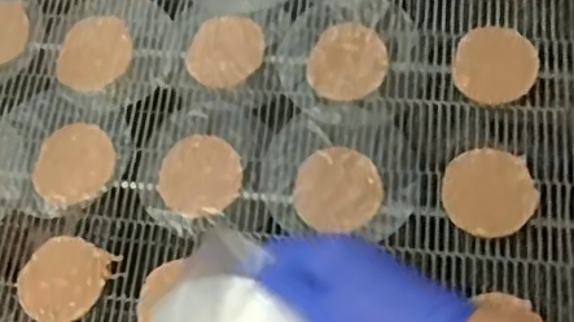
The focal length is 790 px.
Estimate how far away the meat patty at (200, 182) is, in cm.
64.4
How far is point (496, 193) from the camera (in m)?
0.601
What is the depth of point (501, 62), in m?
0.644
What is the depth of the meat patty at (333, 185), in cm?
62.2
